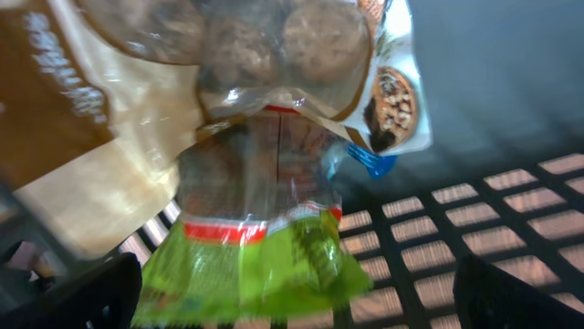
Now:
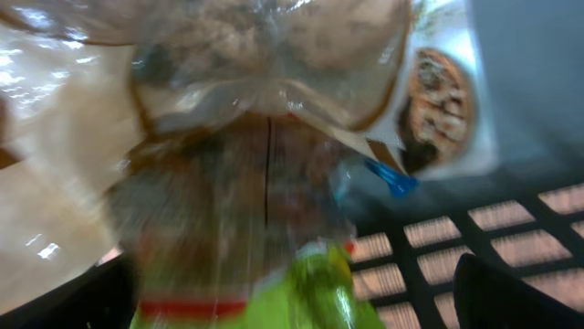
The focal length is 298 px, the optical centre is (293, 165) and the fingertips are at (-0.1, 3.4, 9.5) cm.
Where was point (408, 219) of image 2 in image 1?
[385, 199]
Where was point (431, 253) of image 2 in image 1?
[401, 222]
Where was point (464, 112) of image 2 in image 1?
[411, 109]
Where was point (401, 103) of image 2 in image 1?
[368, 103]
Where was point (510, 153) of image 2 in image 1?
[462, 146]
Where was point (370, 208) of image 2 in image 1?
[356, 192]
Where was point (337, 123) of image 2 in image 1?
[324, 116]
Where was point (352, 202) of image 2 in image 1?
[342, 186]
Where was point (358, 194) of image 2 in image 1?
[346, 179]
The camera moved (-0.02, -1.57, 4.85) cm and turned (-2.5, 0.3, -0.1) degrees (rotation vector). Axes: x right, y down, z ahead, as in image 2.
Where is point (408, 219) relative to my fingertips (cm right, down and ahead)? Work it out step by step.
Match in image 1: (385, 199)
Lens distortion: small
Corrected for the turn = (385, 199) rotated by (2.5, -0.3, 0.1) degrees = (383, 186)
Parallax in y = 186 - 219 = -33 px
Pixels from centre = 186 - 165 = 21 px
Depth = (focal length * move down - pixels from centre * move ahead) / parallax = (298 * (-1.57) - 21 * 4.85) / (-33) = (-467.86 - 101.85) / (-33) = -569.71 / (-33) = 17.3 cm
Right of the camera = (x - centre x) * depth / focal length = (408 - 293) * 17.3 / 298 = 6.7 cm
Down from the camera = (y - centre y) * depth / focal length = (219 - 165) * 17.3 / 298 = 3.1 cm
Offset = (right, down, depth) - fingertips = (6.7, 3.1, 17.3) - (-0.1, 3.4, 9.5) = (6.8, -0.3, 7.8) cm
Between the fingers? no
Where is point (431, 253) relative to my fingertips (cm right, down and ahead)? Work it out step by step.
Match in image 1: (401, 222)
Lens distortion: small
Corrected for the turn = (401, 222) rotated by (2.5, -0.3, 0.1) degrees = (398, 209)
Parallax in y = 209 - 253 = -44 px
Pixels from centre = 209 - 165 = 44 px
Depth = (focal length * move down - pixels from centre * move ahead) / parallax = (298 * (-1.57) - 44 * 4.85) / (-44) = (-467.86 - 213.4) / (-44) = -681.26 / (-44) = 15.5 cm
Right of the camera = (x - centre x) * depth / focal length = (431 - 293) * 15.5 / 298 = 7.2 cm
Down from the camera = (y - centre y) * depth / focal length = (253 - 165) * 15.5 / 298 = 4.6 cm
Offset = (right, down, depth) - fingertips = (7.2, 4.6, 15.5) - (-0.1, 3.4, 9.5) = (7.3, 1.2, 6.0) cm
Between the fingers? no
